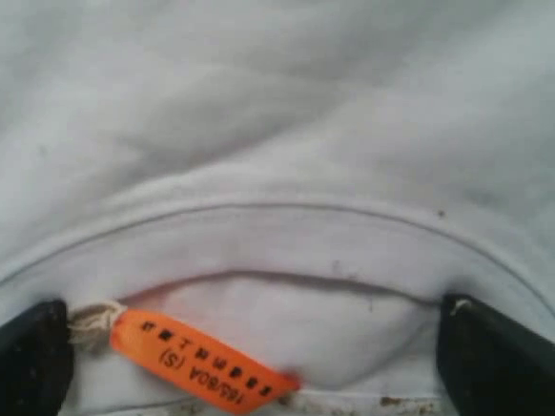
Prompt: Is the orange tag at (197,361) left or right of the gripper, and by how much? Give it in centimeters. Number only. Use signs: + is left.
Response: 1.3

